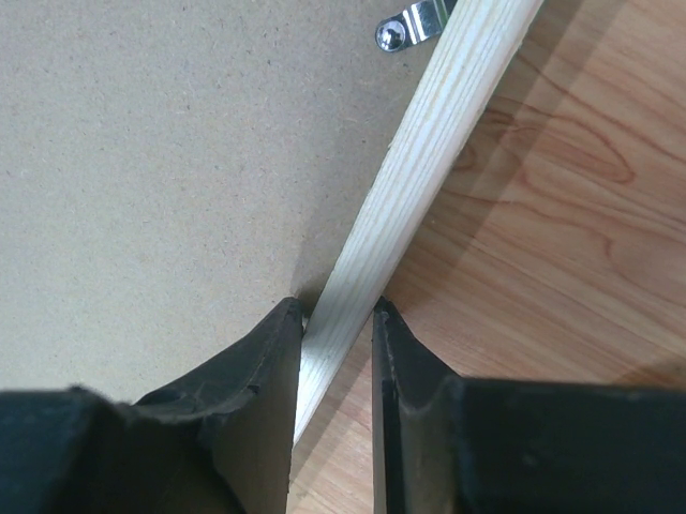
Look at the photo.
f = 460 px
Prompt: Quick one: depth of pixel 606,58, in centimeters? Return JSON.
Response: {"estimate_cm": 10.1}

